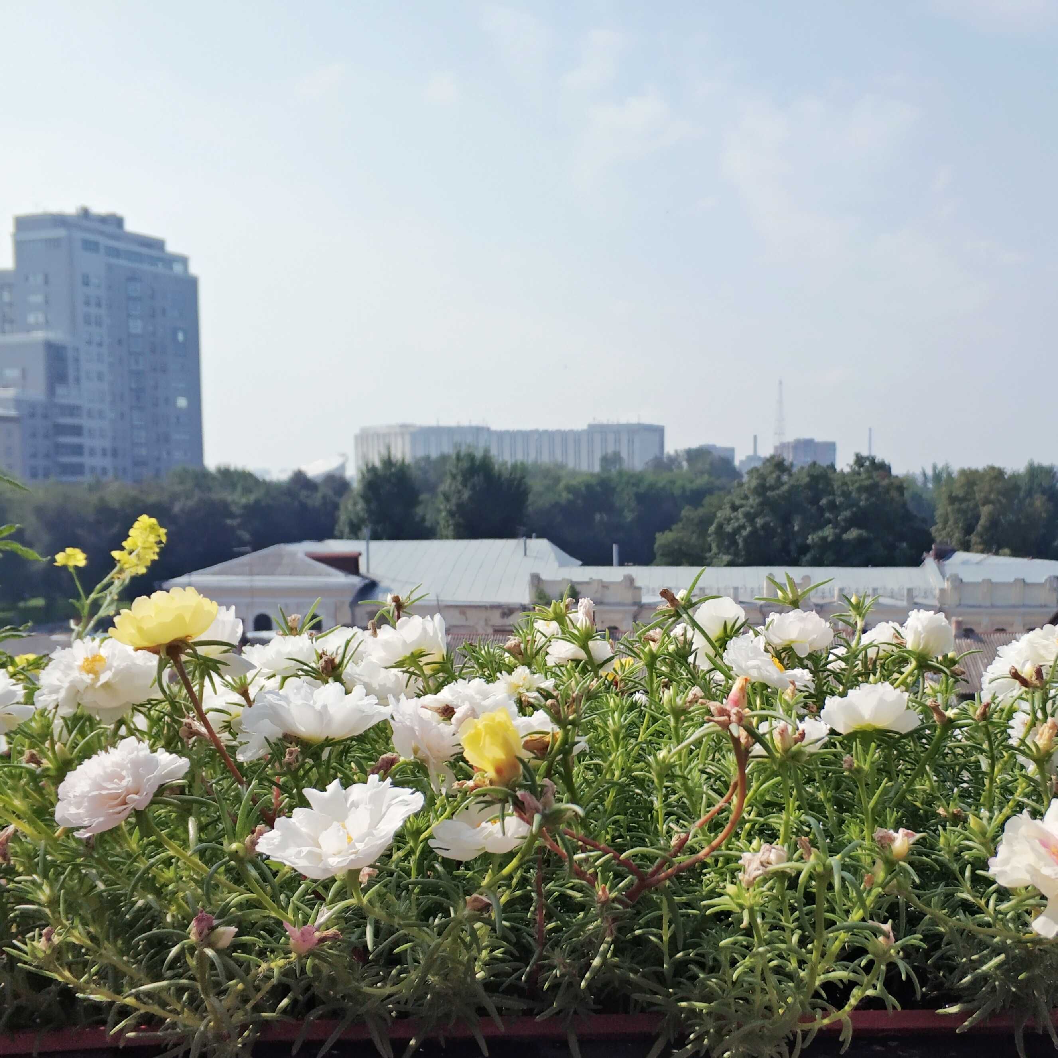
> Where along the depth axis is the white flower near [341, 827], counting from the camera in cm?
Approximately 40.4 cm.
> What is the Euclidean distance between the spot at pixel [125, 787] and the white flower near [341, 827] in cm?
Approximately 6.5 cm.
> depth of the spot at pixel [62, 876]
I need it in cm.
Approximately 41.0 cm.
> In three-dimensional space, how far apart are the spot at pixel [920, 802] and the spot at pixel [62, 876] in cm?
Approximately 25.7 cm.
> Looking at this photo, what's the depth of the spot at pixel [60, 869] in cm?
Approximately 41.0 cm.
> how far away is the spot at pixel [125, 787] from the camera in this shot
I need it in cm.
Approximately 40.6 cm.
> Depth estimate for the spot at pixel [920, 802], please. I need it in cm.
Approximately 41.7 cm.
